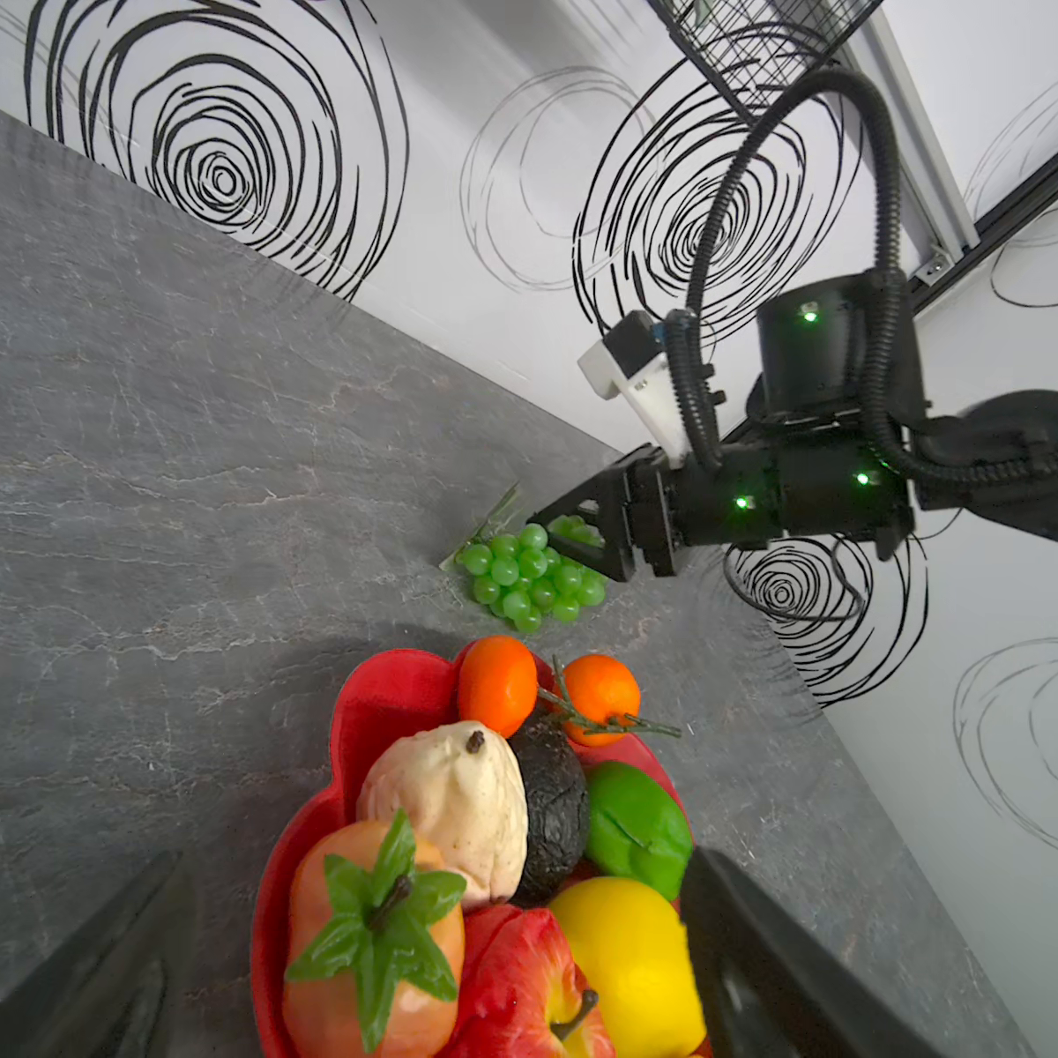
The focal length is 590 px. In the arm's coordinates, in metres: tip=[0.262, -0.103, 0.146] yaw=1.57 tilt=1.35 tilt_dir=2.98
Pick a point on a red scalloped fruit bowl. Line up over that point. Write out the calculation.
Red scalloped fruit bowl: at (398, 692)
Going straight down, the gripper lands at: (142, 1046)
Error right in the image ≈ 0.056 m
Error up in the image ≈ 0.112 m
Image right, in the arm's axes = (cos(yaw), sin(yaw)) = (cos(1.57), sin(1.57)) = (0.001, 1.000)
Image up, in the arm's axes = (-sin(yaw), cos(yaw)) = (-1.000, 0.001)
Move = error right · image right + error up · image up = 0.056 · (0.001, 1.000) + 0.112 · (-1.000, 0.001) = (-0.112, 0.056) m
Target = tip + move = (0.262, -0.103) + (-0.112, 0.056) = (0.150, -0.047) m
Length of the move = √((-0.112)² + 0.056²) = 0.125 m
Lined up already (within 0.02 m)? 0.125 ≥ 0.02, so no
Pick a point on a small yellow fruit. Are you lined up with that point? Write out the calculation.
Small yellow fruit: at (622, 927)
Going straight down, the gripper lands at: (142, 1046)
Error right in the image ≈ 0.152 m
Error up in the image ≈ 0.040 m
Image right, in the arm's axes = (cos(yaw), sin(yaw)) = (cos(1.57), sin(1.57)) = (0.001, 1.000)
Image up, in the arm's axes = (-sin(yaw), cos(yaw)) = (-1.000, 0.001)
Move = error right · image right + error up · image up = 0.152 · (0.001, 1.000) + 0.040 · (-1.000, 0.001) = (-0.040, 0.152) m
Target = tip + move = (0.262, -0.103) + (-0.040, 0.152) = (0.222, 0.049) m
Length of the move = √((-0.040)² + 0.152²) = 0.157 m
Lined up (within 0.02 m)? 0.157 ≥ 0.02, so no
